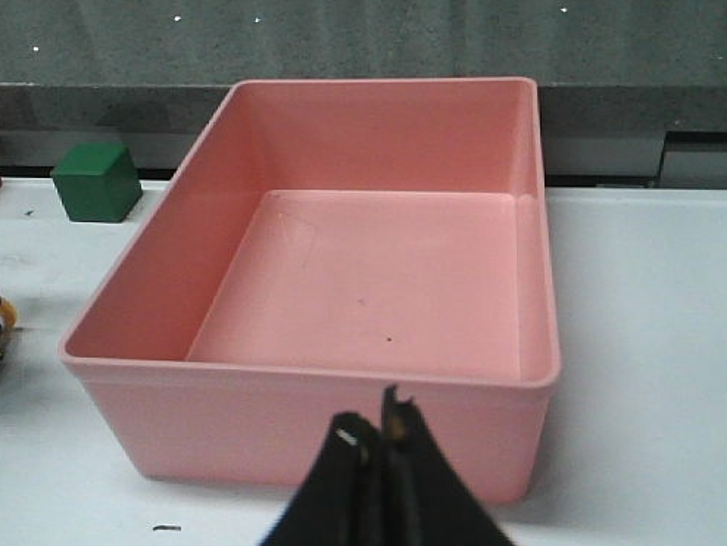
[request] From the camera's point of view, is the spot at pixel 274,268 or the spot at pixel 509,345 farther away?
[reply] The spot at pixel 274,268
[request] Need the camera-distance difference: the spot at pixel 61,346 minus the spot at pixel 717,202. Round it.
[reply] About -23 cm
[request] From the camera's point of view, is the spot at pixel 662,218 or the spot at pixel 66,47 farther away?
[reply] The spot at pixel 66,47
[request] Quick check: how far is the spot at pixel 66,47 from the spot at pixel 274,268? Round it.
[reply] About 33 cm
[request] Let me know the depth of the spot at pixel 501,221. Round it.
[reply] About 58 cm
